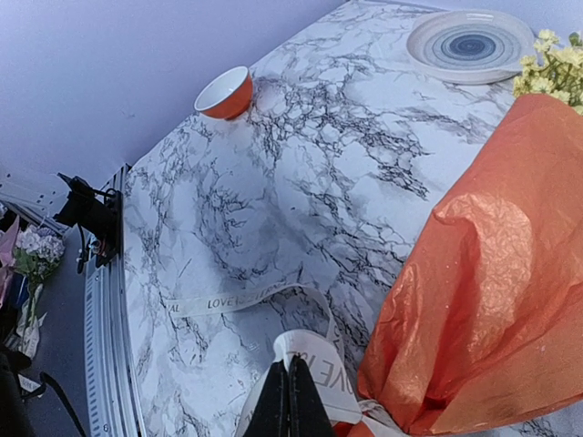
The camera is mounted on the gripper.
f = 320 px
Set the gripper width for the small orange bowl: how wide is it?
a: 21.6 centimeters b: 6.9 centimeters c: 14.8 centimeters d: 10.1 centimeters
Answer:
d
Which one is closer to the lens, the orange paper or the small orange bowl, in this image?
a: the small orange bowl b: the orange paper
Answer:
b
